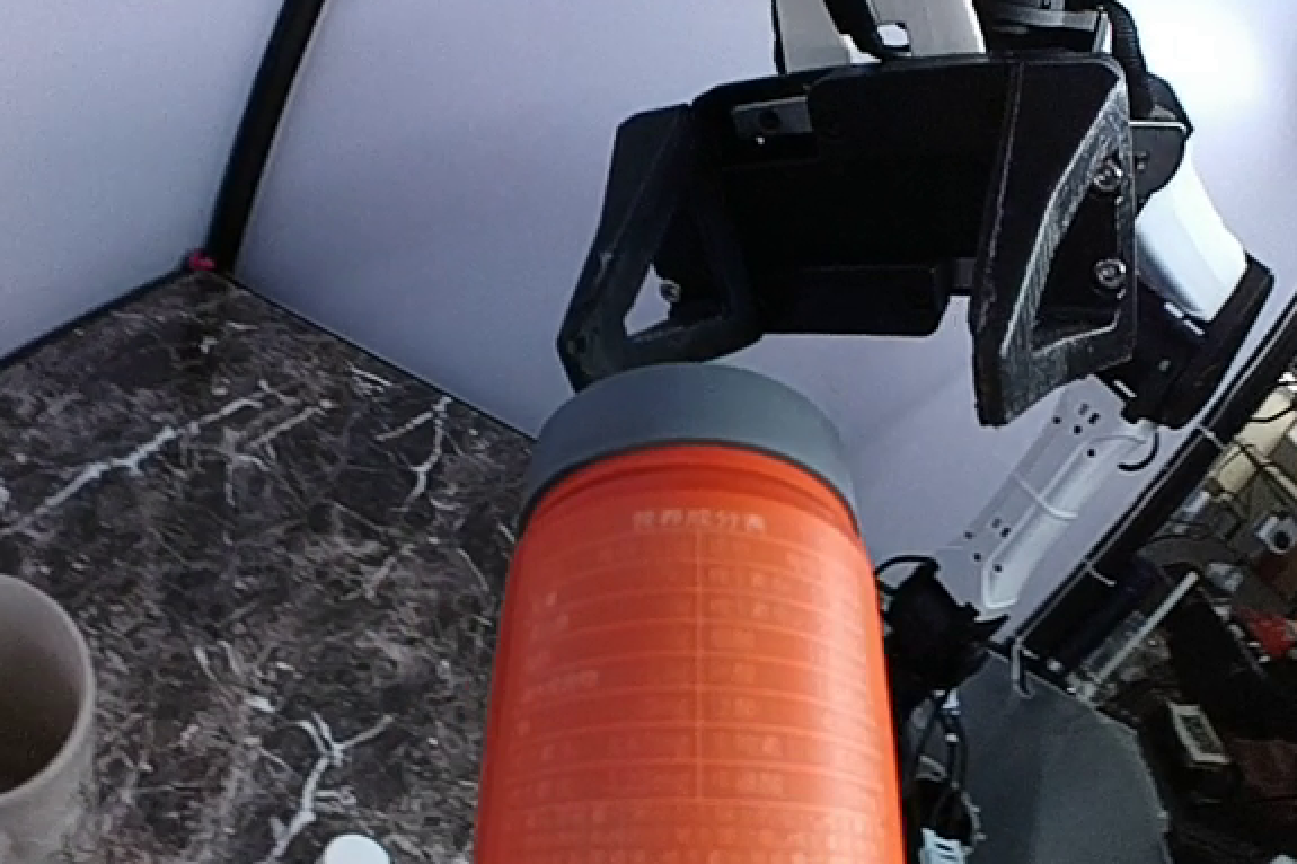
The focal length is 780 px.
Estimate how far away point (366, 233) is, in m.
0.70
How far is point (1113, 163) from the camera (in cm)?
12.3
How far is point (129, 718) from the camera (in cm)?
31.9
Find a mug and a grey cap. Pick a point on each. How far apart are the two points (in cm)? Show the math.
Mug: at (32, 831), depth: about 17.1 cm
Grey cap: at (673, 402), depth: about 9.7 cm
Offset across the image: about 22.9 cm
Depth offset = 17.1 - 9.7 = 7.4 cm
Distance = sqrt(offset across the image^2 + depth offset^2) = sqrt(22.9^2 + 7.4^2) = 24.1 cm
